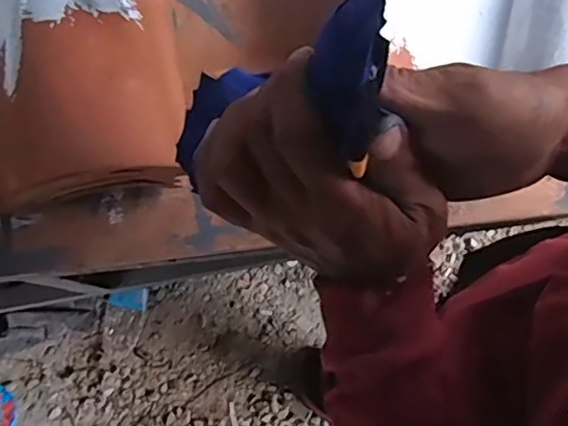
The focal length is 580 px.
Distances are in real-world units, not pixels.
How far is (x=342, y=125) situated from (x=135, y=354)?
1.22 m

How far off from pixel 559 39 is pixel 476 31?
8.4 centimetres

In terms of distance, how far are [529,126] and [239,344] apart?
3.907 ft

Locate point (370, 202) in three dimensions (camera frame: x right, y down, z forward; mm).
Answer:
(40, -5, 264)

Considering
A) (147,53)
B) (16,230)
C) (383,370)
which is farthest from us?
(16,230)

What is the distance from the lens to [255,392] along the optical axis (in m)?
1.33

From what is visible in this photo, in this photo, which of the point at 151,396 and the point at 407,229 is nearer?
the point at 407,229

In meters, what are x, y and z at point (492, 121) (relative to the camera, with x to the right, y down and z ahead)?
(0.087, -0.038, 0.237)

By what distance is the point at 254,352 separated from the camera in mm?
1360

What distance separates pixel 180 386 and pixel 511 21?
1054 millimetres

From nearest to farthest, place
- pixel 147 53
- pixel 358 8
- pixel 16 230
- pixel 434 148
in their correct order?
pixel 358 8 → pixel 434 148 → pixel 147 53 → pixel 16 230

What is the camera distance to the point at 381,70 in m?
0.21

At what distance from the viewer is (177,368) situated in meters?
1.34

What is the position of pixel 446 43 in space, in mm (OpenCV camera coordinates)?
(175, -182, 608)

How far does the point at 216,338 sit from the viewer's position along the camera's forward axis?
53.71 inches

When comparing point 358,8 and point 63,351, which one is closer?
point 358,8

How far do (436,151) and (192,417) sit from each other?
3.919ft

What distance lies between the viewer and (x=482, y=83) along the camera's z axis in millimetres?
235

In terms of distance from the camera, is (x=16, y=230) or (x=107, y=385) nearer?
(x=16, y=230)

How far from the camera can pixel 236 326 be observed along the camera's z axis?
4.493ft

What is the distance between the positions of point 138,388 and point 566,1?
115.0 cm

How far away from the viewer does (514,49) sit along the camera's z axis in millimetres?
609

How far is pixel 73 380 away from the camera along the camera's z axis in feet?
4.37
